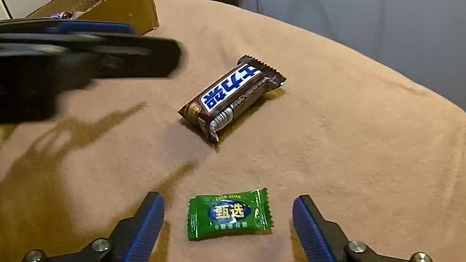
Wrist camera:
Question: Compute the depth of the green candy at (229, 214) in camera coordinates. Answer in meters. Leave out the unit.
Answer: 0.126

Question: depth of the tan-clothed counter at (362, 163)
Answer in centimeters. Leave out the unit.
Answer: 14.2

